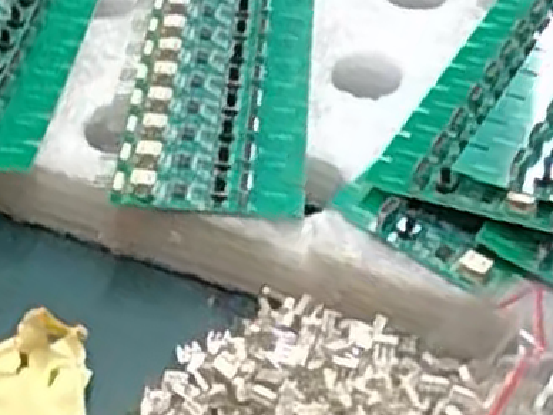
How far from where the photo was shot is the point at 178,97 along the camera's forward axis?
1.250 feet

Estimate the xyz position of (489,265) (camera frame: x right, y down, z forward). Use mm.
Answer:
(64, 17, 326)

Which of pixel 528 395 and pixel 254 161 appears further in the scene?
pixel 254 161

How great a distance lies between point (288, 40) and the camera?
0.404 meters

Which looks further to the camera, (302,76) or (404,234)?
(302,76)

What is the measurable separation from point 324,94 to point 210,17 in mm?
59

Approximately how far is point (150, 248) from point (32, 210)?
4.7 centimetres

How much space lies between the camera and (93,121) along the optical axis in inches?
14.81

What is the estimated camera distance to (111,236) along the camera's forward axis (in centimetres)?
37.0

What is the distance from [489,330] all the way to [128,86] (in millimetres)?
151

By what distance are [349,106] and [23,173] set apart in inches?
4.60

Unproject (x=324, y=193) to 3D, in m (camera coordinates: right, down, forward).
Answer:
(0.016, -0.005, 0.358)

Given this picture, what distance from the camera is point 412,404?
31.8 cm

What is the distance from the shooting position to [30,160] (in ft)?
1.176

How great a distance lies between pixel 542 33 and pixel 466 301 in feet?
0.369

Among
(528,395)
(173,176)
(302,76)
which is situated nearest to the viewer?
(528,395)

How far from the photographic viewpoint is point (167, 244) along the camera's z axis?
1.184ft

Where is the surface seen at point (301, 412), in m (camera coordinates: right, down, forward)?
(0.007, 0.060, 0.317)

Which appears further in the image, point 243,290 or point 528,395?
point 243,290

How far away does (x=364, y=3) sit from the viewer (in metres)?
0.427

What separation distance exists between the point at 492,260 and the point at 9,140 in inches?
6.51

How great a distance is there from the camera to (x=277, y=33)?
1.334 ft

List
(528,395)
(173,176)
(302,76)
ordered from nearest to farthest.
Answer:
(528,395) < (173,176) < (302,76)
